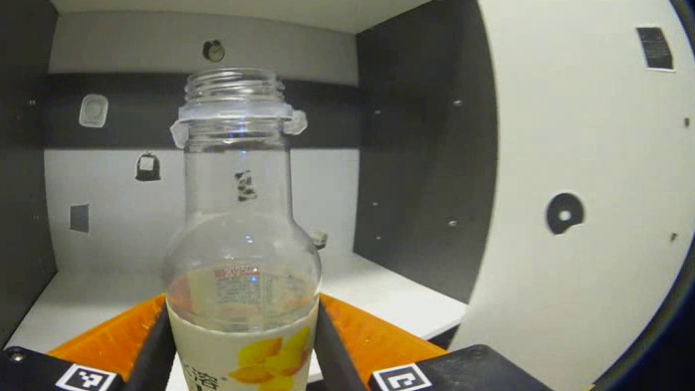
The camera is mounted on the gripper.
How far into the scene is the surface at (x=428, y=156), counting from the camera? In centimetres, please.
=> Approx. 40.7 centimetres
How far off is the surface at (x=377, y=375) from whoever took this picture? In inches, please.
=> Approx. 3.2 inches
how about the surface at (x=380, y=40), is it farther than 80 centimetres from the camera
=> Nope
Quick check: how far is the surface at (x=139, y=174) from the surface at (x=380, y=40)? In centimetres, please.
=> Approx. 42.7 centimetres
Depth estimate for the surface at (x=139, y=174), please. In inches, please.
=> Approx. 13.5 inches
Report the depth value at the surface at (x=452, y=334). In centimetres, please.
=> Approx. 33.8 centimetres
